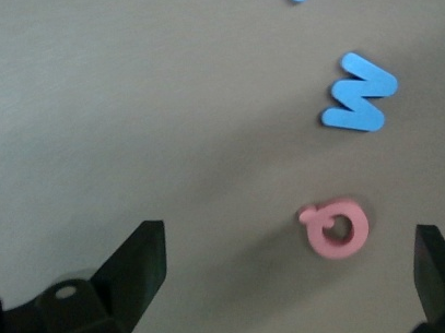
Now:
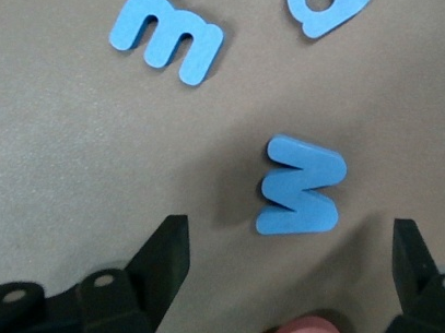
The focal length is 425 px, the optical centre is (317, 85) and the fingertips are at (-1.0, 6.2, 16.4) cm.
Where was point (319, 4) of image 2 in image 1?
out of view
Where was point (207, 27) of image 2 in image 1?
out of view
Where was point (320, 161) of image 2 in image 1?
[380, 77]
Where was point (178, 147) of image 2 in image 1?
[276, 48]
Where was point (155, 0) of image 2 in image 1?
out of view
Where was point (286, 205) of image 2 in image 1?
[348, 105]
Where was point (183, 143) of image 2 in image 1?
[278, 47]
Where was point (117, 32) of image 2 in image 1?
out of view
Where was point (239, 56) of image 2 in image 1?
out of view
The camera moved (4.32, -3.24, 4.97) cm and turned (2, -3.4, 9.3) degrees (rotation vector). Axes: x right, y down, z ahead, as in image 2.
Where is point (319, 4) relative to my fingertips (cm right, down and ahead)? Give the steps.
Same point in image 1: out of view, so can't triangulate
Depth ≈ 16.1 cm
Right of the camera = (x - centre x) × depth / focal length = (319 - 317) × 16.1 / 425 = 0.1 cm
Down from the camera = (y - centre y) × depth / focal length = (4 - 85) × 16.1 / 425 = -3.1 cm
Offset = (right, down, depth) - fingertips = (0.1, -3.1, 16.1) - (-1.0, 6.2, 16.4) = (1.1, -9.3, -0.3) cm
Between the fingers? no
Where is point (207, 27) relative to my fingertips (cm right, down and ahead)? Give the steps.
Same point in image 1: out of view, so can't triangulate
Depth ≈ 15.2 cm
Right of the camera = (x - centre x) × depth / focal length = (207 - 317) × 15.2 / 425 = -3.9 cm
Down from the camera = (y - centre y) × depth / focal length = (27 - 85) × 15.2 / 425 = -2.1 cm
Offset = (right, down, depth) - fingertips = (-3.9, -2.1, 15.2) - (-1.0, 6.2, 16.4) = (-2.9, -8.3, -1.2) cm
Between the fingers? no
